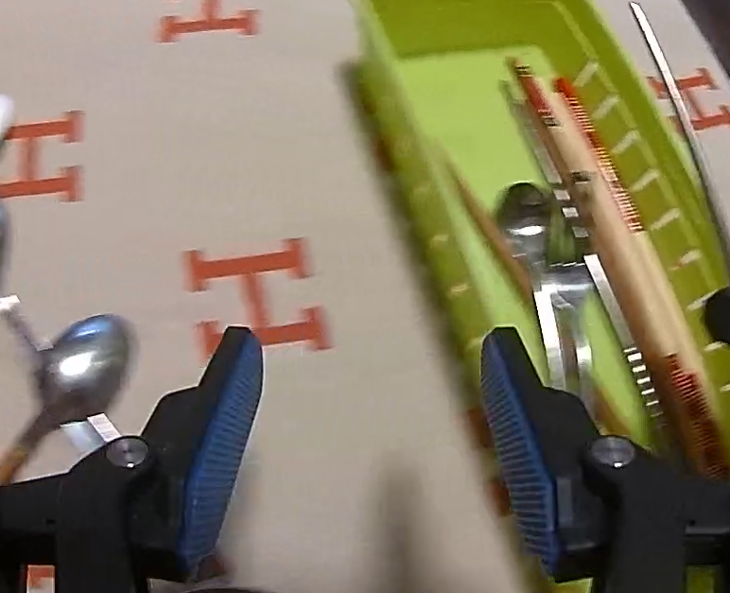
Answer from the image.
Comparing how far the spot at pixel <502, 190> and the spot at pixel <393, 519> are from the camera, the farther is the spot at pixel <502, 190>.
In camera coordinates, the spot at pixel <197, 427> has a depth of 9 centimeters.
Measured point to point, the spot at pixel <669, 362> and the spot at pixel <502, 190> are 11 centimeters apart.
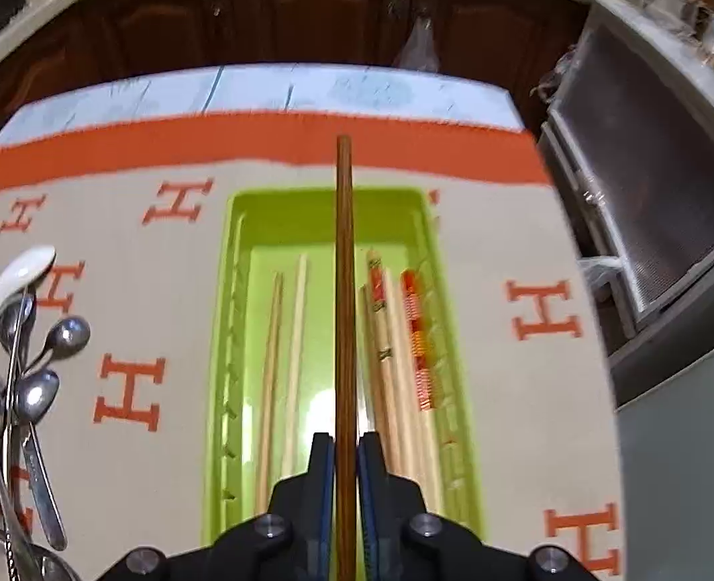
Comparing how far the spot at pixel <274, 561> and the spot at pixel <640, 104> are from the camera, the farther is the spot at pixel <640, 104>.
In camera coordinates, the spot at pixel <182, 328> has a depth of 24 centimeters.
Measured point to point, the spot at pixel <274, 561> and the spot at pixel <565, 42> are 103 centimeters apart.
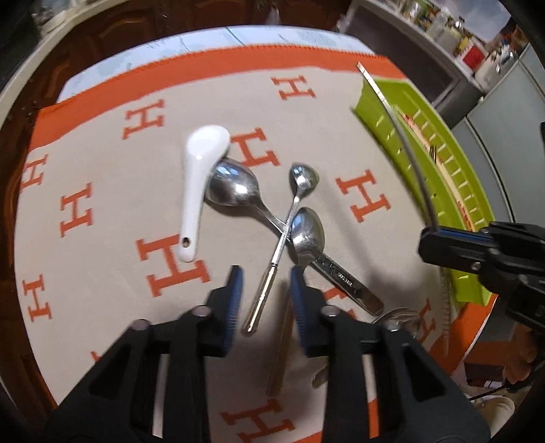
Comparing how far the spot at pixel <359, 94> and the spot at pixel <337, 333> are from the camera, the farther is the spot at pixel <359, 94>.
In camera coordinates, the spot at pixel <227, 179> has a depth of 15 centimeters.
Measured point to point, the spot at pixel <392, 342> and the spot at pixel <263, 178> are 15 centimeters apart.
